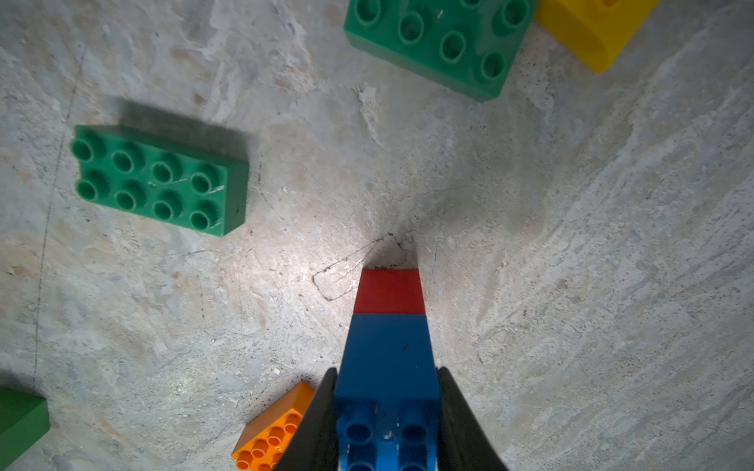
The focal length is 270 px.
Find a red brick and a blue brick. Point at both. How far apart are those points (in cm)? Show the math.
Red brick: at (390, 291), depth ≈ 12.7 cm
Blue brick: at (387, 346), depth ≈ 9.5 cm
Offset across the image ≈ 1.2 cm
Depth offset = 12.7 − 9.5 = 3.2 cm
Total distance = √(offset across the image² + depth offset²) = √(1.2² + 3.2²) = 3.4 cm
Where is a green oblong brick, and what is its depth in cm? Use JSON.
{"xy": [161, 179], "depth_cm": 11.2}
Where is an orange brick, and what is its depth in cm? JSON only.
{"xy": [271, 428], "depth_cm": 16.6}
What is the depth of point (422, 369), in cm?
8.5
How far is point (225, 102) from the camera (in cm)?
12.1
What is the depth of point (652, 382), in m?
0.173
